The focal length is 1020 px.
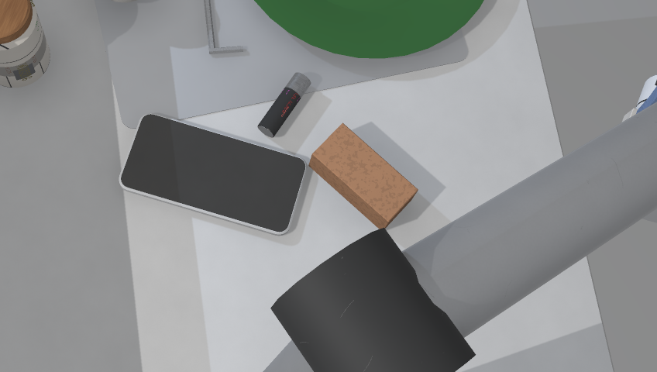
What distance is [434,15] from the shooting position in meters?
1.00

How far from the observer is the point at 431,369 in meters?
0.37

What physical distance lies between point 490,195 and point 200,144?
0.28 m

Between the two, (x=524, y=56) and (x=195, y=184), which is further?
(x=524, y=56)

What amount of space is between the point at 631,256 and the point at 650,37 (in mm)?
455

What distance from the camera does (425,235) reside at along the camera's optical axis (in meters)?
0.94

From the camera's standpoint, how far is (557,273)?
1.438 feet

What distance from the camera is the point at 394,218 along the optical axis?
37.06 inches

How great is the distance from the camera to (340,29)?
983mm

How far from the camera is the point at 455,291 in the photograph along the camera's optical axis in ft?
1.30

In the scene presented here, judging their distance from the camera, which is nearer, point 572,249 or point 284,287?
point 572,249

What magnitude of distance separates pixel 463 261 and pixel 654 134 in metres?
0.13

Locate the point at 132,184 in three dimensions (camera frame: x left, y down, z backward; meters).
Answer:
(0.176, -0.002, -0.917)

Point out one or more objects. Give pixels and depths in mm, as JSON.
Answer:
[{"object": "battery", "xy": [284, 105], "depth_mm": 946}, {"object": "box", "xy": [362, 177], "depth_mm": 916}, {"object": "phone", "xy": [213, 173], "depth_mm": 928}]

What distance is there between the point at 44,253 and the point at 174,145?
14.9cm

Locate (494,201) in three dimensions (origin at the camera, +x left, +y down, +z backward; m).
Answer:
(-0.071, 0.006, -0.434)

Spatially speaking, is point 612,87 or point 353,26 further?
point 612,87

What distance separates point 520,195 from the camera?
0.43 m
